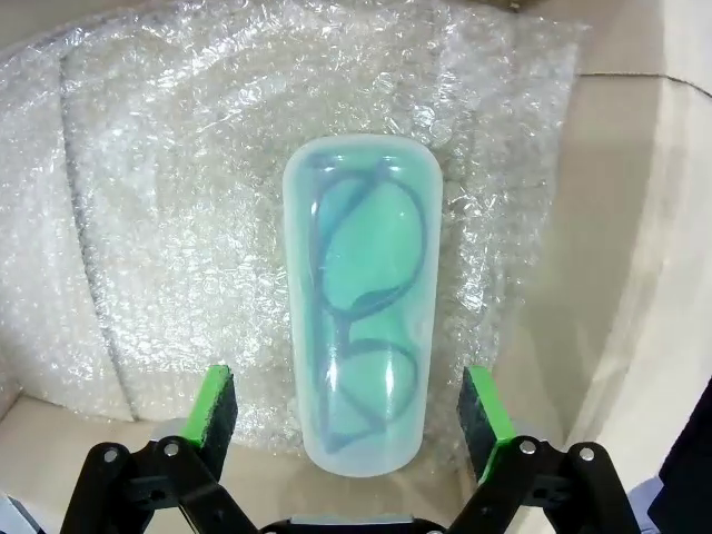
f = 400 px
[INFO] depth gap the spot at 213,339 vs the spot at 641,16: 12.6 cm
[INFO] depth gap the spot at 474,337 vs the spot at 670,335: 7.1 cm
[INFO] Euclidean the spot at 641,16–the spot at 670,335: 10.3 cm
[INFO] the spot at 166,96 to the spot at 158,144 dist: 2.2 cm
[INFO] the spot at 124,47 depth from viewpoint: 13.8 cm
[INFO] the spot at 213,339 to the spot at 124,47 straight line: 15.2 cm
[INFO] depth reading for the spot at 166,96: 15.0 cm
